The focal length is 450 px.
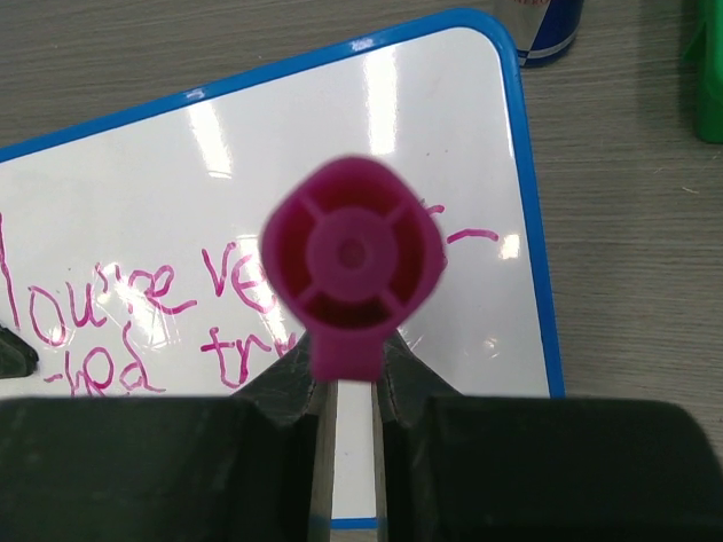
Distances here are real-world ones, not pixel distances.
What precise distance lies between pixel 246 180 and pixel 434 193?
0.245 ft

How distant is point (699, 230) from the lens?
242 millimetres

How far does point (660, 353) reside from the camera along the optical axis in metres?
0.229

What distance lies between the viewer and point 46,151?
195 millimetres

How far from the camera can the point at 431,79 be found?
0.155m

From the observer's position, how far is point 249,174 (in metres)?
0.179

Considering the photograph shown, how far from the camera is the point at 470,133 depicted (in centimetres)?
15.8

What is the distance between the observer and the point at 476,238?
0.552 feet

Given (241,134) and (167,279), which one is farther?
(167,279)

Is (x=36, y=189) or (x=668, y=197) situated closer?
(x=36, y=189)

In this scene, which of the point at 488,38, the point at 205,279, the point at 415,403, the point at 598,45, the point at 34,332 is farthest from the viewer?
the point at 598,45

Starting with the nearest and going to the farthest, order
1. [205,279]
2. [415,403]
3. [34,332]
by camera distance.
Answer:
[415,403]
[205,279]
[34,332]

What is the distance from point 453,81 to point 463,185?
36 millimetres

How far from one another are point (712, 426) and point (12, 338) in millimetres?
350

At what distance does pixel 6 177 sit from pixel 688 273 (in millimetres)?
341

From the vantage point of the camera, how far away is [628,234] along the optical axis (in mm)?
251

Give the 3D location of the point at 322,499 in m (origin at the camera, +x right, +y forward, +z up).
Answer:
(-0.007, 0.080, -0.041)

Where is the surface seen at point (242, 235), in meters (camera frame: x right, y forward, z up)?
(-0.050, 0.188, 0.015)

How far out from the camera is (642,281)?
0.794 ft

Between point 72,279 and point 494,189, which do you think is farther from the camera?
point 72,279

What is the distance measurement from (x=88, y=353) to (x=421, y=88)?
201 millimetres

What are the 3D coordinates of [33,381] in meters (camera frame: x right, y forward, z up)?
(-0.174, 0.237, -0.058)

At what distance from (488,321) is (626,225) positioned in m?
0.134
